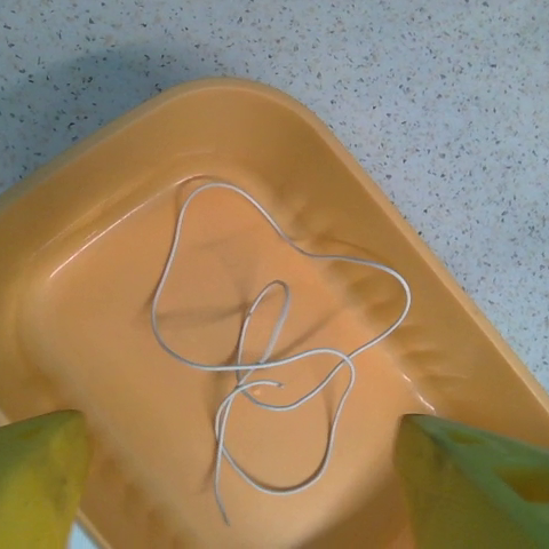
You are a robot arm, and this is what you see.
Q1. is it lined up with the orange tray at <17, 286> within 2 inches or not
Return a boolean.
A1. false

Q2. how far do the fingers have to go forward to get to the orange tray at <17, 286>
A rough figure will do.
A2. 4 inches

